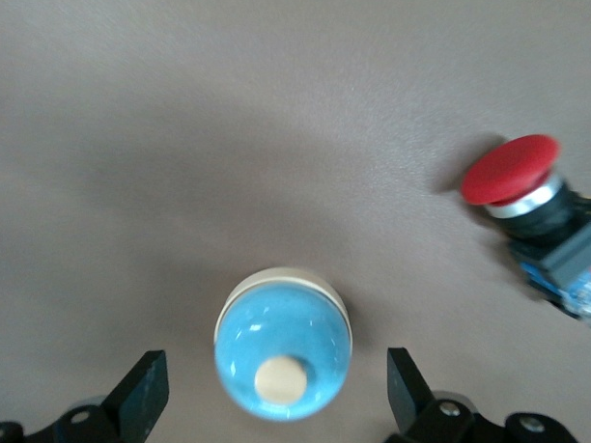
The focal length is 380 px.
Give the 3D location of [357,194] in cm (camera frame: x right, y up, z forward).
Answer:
(2.8, 1.2, 16.9)

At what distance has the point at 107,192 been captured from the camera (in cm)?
17.2

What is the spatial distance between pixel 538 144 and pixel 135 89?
0.548 feet

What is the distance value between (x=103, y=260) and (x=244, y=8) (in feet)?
0.428

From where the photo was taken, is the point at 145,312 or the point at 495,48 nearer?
the point at 495,48

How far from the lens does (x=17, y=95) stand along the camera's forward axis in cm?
16.5

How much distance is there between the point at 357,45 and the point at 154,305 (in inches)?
5.94

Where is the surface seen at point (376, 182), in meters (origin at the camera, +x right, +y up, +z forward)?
(0.036, 0.017, 0.168)

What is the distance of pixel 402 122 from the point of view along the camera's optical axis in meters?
0.163

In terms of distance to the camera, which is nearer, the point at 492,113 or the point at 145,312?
the point at 492,113

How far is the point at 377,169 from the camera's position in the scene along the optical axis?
16.6 centimetres

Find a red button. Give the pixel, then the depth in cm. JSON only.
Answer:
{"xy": [512, 171], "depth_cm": 14.0}

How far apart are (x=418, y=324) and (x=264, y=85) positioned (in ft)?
0.434

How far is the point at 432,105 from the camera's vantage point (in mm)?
161

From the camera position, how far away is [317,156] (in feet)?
0.546

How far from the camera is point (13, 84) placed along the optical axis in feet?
0.541

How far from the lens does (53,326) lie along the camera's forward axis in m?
0.185
